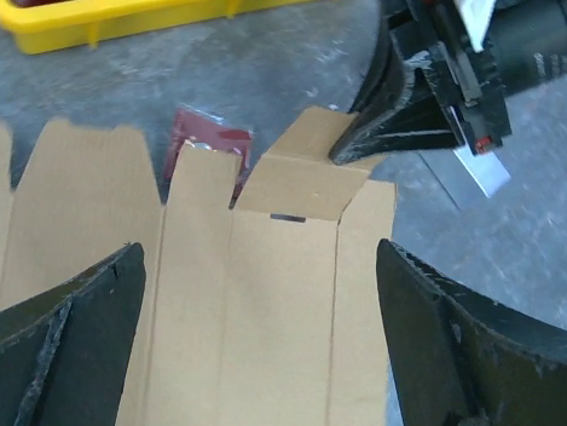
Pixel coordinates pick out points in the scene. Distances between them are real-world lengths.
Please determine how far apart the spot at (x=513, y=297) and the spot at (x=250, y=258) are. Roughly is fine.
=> 28 cm
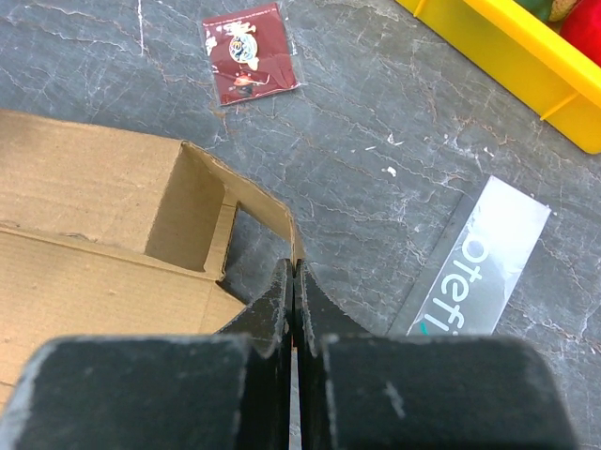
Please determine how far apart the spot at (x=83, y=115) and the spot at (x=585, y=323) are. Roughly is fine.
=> 39 cm
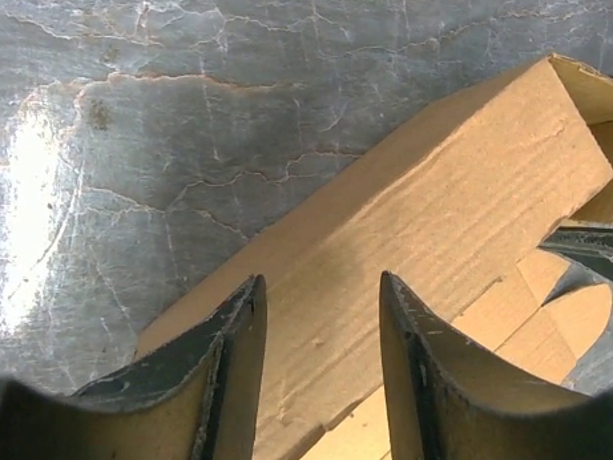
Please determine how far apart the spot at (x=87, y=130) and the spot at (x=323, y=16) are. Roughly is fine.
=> 11 cm
